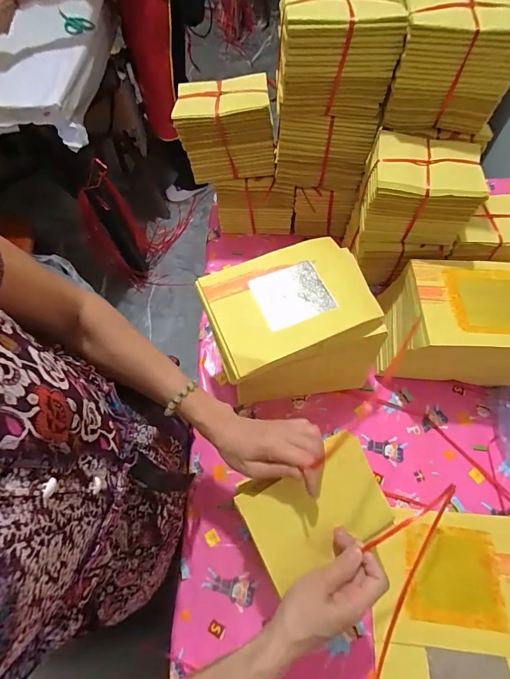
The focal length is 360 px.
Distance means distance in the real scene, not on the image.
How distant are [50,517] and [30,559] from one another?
0.028 metres

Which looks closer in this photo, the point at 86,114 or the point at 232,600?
the point at 232,600

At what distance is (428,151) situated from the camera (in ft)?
1.697

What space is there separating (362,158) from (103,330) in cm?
51.5

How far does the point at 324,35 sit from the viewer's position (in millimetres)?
441

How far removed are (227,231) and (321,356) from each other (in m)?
0.419

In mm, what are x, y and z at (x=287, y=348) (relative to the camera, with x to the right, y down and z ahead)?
(45, 10, 480)

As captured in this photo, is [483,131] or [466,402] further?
[466,402]

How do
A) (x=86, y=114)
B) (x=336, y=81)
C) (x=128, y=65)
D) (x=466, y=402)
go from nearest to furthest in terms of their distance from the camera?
1. (x=336, y=81)
2. (x=466, y=402)
3. (x=86, y=114)
4. (x=128, y=65)

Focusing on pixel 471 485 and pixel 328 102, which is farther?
pixel 471 485

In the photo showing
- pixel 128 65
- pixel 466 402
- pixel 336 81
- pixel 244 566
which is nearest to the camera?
pixel 336 81

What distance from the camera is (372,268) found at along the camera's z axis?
656 mm

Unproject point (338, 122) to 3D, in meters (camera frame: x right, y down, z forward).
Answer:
(0.138, -0.359, 0.551)

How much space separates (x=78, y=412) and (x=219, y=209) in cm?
57.2

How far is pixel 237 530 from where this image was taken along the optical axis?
0.580 m

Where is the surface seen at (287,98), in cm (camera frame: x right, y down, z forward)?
(5.2, -38.2, 53.1)

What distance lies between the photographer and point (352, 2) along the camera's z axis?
0.445m

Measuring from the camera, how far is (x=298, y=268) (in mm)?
529

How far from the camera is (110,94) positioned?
1.301 m

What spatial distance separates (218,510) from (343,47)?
0.704 metres

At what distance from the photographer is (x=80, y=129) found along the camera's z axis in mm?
1013

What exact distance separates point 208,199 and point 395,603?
5.699 feet

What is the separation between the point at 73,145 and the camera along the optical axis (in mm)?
1000
